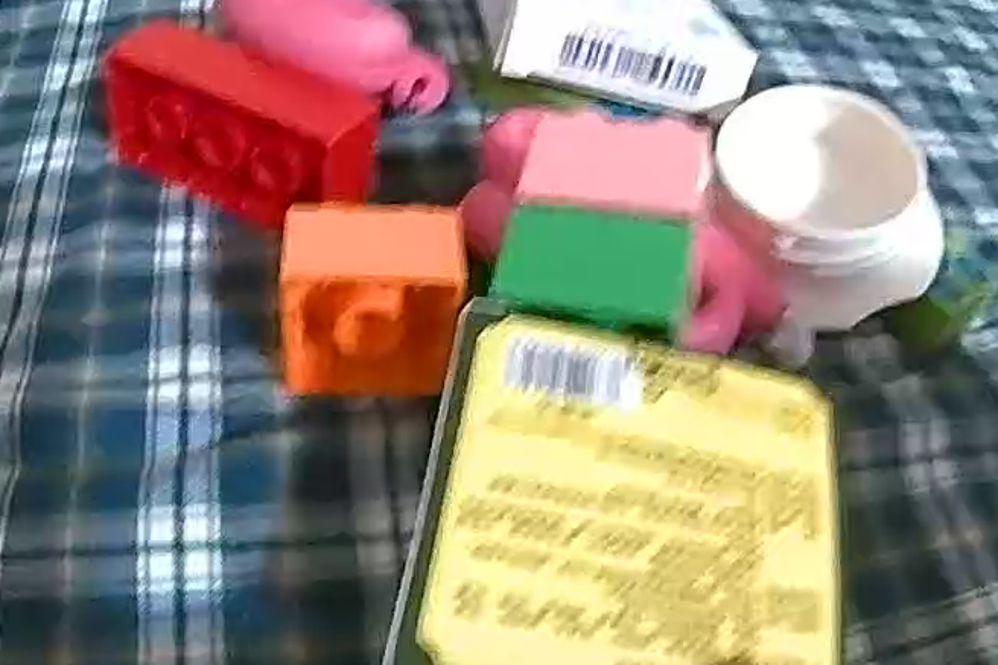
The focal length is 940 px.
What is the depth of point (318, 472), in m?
0.167
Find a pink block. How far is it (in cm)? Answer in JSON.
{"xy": [581, 162], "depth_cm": 15.8}
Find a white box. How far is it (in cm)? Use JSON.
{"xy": [581, 9], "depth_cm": 20.2}
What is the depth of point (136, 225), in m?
0.203
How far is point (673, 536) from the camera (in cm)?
12.8
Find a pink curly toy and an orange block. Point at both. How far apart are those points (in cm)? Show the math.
Pink curly toy: at (294, 9), depth ≈ 19.2 cm
Orange block: at (370, 279), depth ≈ 15.5 cm
Offset in the image plane ≈ 7.0 cm
Depth offset = 19.2 - 15.5 = 3.7 cm
Straight-line distance = √(offset in the image plane² + depth offset²) = √(7.0² + 3.7²) = 7.9 cm
